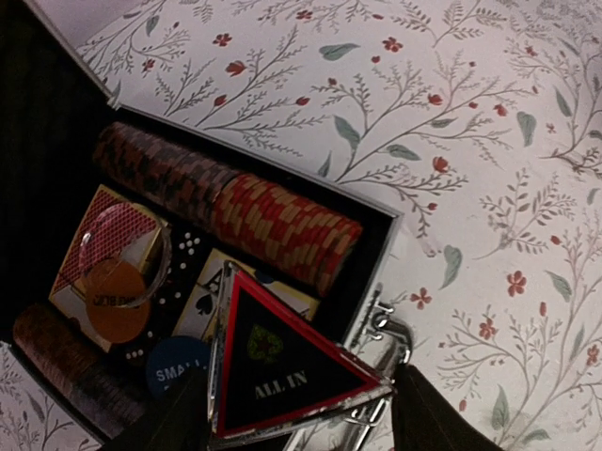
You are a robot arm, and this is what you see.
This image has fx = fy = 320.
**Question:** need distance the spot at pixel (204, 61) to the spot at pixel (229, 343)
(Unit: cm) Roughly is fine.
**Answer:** 23 cm

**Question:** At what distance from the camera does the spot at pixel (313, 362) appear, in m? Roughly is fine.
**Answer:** 0.09 m

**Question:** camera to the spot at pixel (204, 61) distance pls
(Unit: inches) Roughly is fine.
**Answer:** 9 in

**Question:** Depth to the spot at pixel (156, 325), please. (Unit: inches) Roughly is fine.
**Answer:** 7 in

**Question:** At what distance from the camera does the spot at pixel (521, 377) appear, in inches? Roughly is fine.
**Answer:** 6 in

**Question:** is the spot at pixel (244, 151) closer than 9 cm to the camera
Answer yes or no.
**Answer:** no

